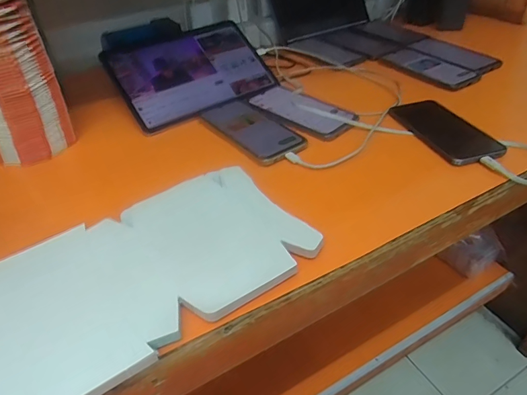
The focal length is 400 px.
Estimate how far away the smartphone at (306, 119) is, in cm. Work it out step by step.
Opposite edges: (257, 94), (347, 129)
Physical size across the view: about 14.7 cm
Size in pixels = sqrt((347 - 257)^2 + (129 - 94)^2) = 97 px
Distance from the camera = focal length * physical size / size in pixels = 400 * 14.7 / 97 = 60.6 cm
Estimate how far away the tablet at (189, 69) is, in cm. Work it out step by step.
Opposite edges: (121, 94), (251, 45)
Physical size across the view: about 22.8 cm
Size in pixels = sqrt((251 - 121)^2 + (94 - 45)^2) = 139 px
Distance from the camera = focal length * physical size / size in pixels = 400 * 22.8 / 139 = 65.6 cm
